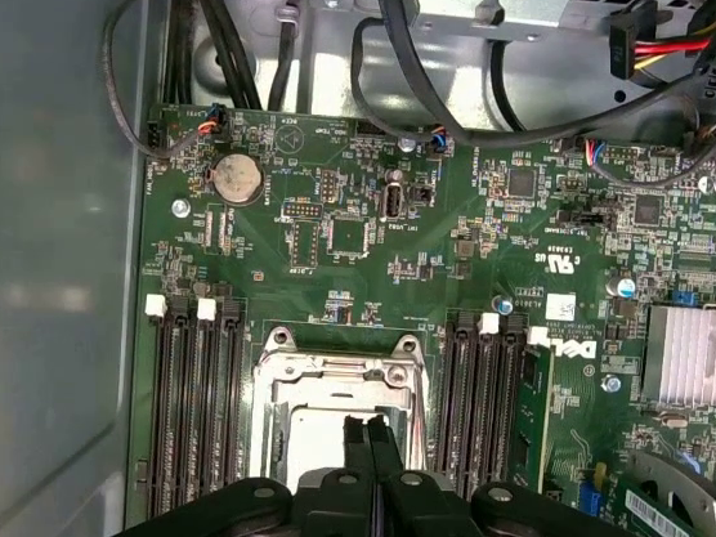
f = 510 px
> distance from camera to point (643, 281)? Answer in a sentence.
Looking through the camera, point (643, 281) is about 23.5 centimetres away.
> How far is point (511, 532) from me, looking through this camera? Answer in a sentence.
Point (511, 532) appears at a camera distance of 9.9 centimetres.
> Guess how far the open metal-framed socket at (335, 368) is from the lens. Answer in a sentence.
Along the camera's viewing axis, the open metal-framed socket at (335, 368) is 22.0 centimetres out.
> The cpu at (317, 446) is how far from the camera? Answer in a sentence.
Relative to the camera, the cpu at (317, 446) sits at a depth of 21.8 centimetres.
